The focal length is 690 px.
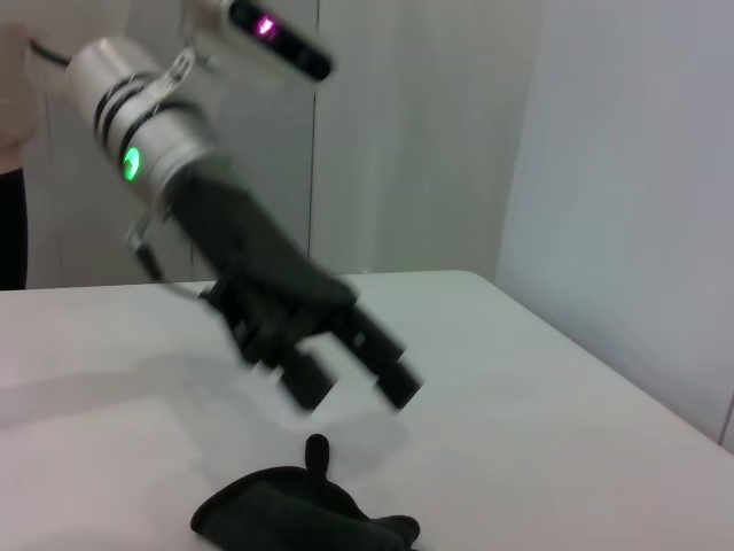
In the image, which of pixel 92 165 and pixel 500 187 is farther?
pixel 92 165

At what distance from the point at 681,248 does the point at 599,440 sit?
0.205 metres

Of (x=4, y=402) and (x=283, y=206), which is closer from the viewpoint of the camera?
(x=4, y=402)

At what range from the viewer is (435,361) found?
652 mm

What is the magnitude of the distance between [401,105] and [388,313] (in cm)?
61.8

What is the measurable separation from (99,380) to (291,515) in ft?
0.815

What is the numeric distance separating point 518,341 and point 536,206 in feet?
0.706

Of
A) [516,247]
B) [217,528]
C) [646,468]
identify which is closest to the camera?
[217,528]

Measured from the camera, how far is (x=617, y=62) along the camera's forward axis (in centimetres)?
70.7

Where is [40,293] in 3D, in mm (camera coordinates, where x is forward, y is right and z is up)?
(713, -340, -16)

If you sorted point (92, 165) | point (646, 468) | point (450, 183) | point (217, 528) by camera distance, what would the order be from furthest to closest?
point (92, 165) → point (450, 183) → point (646, 468) → point (217, 528)

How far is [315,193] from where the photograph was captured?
69.19 inches

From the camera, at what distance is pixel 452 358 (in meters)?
0.660

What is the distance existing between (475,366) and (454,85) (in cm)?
57.4

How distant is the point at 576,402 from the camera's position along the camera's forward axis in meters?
0.604

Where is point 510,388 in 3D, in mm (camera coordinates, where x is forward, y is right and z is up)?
(619, 121, -99)

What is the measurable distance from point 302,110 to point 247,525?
142.7 centimetres

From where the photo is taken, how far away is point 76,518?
0.423m

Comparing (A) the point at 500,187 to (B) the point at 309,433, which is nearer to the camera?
(B) the point at 309,433

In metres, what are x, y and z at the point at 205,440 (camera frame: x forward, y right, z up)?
(0.509, -0.123, -0.119)

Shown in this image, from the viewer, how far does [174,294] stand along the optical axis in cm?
74.6

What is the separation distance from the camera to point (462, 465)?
0.506 m

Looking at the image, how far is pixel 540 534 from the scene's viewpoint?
0.444m
